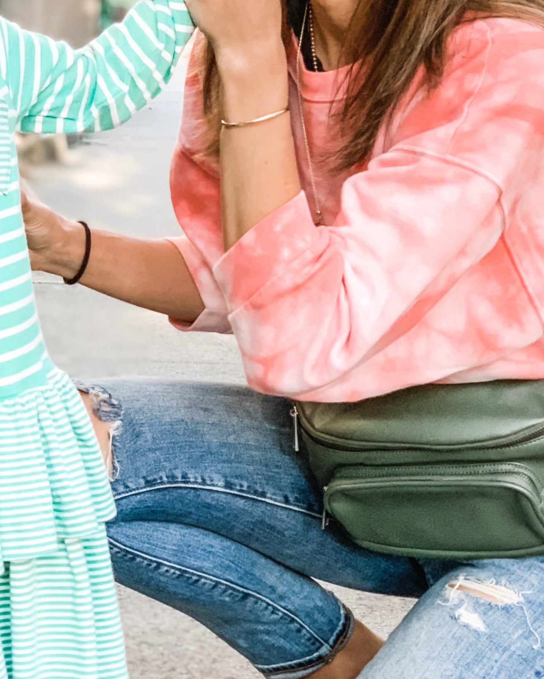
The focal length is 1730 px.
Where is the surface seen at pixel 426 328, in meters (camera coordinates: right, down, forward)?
(0.19, -0.01, 2.12)

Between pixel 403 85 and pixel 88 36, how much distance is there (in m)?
8.60

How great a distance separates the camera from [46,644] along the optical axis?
1.93 m

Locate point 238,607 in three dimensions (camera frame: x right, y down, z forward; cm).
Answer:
(-5, 38, 244)

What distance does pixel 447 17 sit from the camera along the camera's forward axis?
7.10 ft

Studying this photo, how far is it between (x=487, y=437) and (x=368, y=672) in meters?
0.33

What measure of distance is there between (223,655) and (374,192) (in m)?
1.33

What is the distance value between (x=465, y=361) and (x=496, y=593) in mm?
300

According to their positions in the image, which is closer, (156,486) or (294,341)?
(294,341)

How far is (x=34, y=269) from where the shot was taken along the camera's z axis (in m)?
2.45

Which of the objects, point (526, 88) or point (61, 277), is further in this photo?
point (61, 277)

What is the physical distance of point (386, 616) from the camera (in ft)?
10.9

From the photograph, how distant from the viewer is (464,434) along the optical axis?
214cm

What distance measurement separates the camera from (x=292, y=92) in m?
2.37

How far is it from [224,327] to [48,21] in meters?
7.66

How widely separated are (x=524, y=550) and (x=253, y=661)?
531 mm

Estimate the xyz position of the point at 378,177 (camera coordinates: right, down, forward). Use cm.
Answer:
(13, -19, 206)

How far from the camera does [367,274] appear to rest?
79.0 inches

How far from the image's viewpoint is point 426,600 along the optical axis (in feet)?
7.24

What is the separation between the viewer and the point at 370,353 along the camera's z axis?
207 centimetres

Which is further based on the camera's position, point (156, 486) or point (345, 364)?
point (156, 486)
